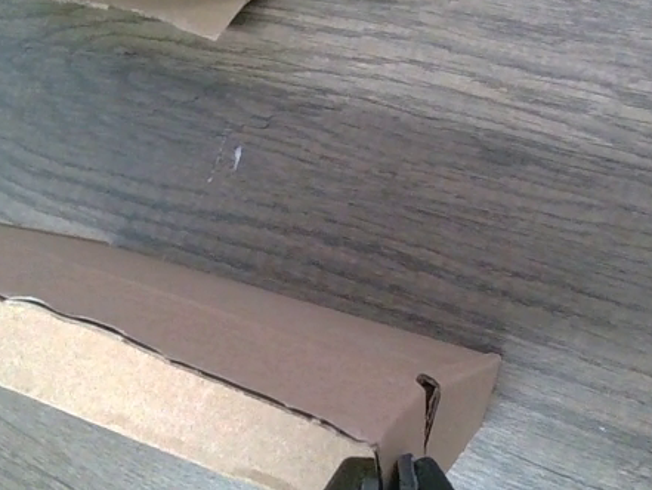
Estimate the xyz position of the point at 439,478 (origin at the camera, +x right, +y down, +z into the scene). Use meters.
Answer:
(0.016, 0.034, 0.080)

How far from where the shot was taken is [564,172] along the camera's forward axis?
231 mm

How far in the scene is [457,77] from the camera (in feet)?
0.843

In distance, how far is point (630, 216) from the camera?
21.8 centimetres

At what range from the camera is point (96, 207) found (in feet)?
1.033

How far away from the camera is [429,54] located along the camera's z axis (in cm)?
26.5

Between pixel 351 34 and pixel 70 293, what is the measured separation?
18.8cm

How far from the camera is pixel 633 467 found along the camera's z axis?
0.199m

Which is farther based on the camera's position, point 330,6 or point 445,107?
point 330,6

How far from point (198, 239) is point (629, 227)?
0.194m

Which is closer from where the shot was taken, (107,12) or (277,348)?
(277,348)

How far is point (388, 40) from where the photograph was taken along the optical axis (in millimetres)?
274

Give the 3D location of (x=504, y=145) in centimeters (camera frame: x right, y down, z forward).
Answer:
(7.6, -4.2, 24.3)

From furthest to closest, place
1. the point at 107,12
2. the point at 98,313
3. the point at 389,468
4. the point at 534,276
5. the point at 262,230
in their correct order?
1. the point at 107,12
2. the point at 262,230
3. the point at 534,276
4. the point at 98,313
5. the point at 389,468

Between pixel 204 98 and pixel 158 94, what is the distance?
0.028m

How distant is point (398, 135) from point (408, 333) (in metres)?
0.091

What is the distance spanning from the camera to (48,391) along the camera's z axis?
0.134 metres

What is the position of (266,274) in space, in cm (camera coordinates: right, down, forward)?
(-2.7, 1.4, 27.1)

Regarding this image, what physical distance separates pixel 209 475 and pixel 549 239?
182 millimetres

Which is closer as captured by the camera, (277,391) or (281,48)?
(277,391)

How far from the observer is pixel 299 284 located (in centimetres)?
26.4

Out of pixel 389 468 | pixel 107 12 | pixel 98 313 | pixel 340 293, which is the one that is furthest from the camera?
pixel 107 12

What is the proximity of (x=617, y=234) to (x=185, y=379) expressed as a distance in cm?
17.9
